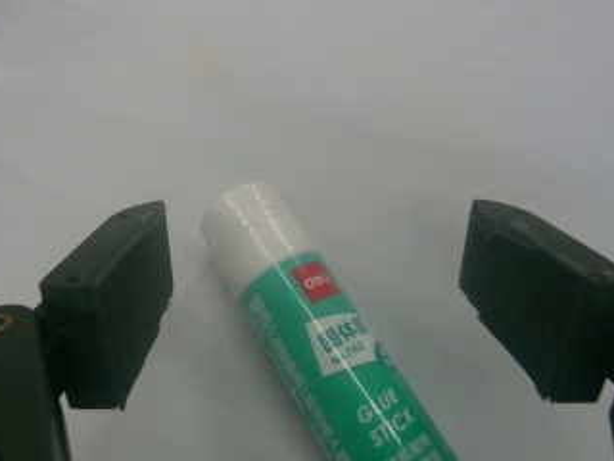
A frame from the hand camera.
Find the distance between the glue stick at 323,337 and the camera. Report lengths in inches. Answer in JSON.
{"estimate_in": 3.7}
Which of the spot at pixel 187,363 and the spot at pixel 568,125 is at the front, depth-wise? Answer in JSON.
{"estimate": "spot at pixel 187,363"}
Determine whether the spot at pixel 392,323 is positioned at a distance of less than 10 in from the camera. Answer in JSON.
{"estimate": true}
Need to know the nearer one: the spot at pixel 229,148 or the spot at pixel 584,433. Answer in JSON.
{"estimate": "spot at pixel 584,433"}
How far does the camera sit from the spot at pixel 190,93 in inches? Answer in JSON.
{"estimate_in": 6.5}
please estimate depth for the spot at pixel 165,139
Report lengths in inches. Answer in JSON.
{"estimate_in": 6.0}
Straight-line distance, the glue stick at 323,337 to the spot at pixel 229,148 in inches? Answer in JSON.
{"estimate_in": 3.3}
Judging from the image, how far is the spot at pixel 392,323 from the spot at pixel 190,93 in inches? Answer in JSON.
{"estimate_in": 4.6}
